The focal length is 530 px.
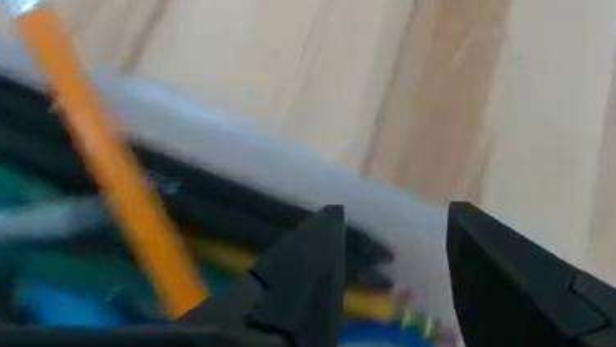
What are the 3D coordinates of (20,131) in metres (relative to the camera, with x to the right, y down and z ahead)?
(-0.072, -0.011, 0.138)

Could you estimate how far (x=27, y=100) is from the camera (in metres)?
0.144

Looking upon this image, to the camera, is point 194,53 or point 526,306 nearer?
point 526,306

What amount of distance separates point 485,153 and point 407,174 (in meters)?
0.029

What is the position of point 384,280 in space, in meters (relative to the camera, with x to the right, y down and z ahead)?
(0.022, 0.030, 0.149)

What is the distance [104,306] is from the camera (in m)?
0.131

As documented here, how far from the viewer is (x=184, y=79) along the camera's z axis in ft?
0.552

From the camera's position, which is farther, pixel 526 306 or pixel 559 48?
pixel 559 48

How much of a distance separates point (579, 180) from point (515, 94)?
3.7 centimetres

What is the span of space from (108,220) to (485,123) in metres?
0.119

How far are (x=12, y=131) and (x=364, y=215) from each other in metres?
0.098

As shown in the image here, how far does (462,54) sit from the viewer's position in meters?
0.180

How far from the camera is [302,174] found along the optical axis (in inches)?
6.51

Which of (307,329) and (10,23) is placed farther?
(10,23)

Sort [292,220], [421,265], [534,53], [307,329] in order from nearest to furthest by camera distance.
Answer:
[307,329], [292,220], [421,265], [534,53]

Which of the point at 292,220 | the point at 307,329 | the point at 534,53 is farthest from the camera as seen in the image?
the point at 534,53

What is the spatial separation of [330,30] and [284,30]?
0.015 metres

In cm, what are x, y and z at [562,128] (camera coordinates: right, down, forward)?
(8.9, -1.6, 17.8)

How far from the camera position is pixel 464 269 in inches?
3.64

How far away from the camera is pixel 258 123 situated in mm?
167

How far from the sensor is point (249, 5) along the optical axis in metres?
0.176

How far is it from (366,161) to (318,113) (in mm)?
22

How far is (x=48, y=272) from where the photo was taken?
13.1 cm
